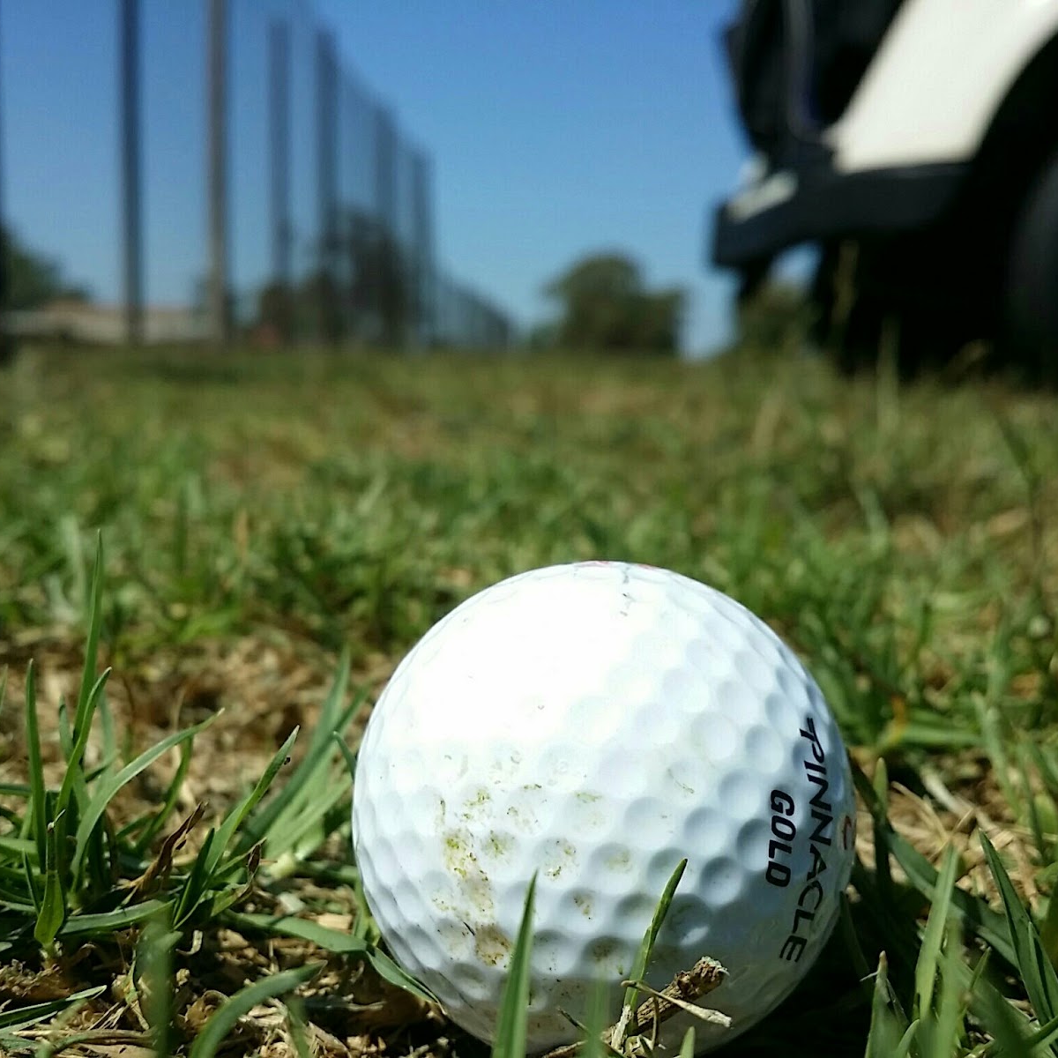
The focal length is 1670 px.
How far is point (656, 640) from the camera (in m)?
1.260
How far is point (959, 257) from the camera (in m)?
2.685
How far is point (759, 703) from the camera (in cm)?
125.2
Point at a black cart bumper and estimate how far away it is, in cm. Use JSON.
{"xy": [830, 209], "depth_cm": 248.7}
